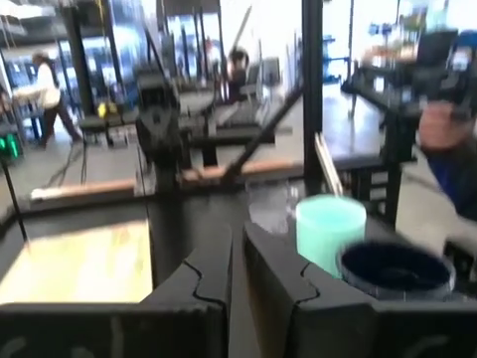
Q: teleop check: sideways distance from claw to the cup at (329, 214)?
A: 15.8 cm to the right.
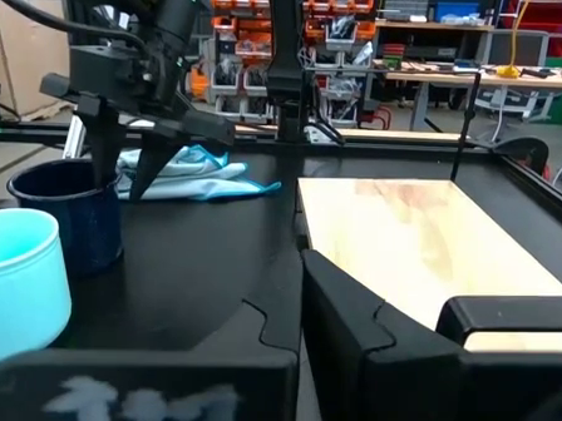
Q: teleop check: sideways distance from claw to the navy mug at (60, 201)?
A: 18.1 cm to the left.
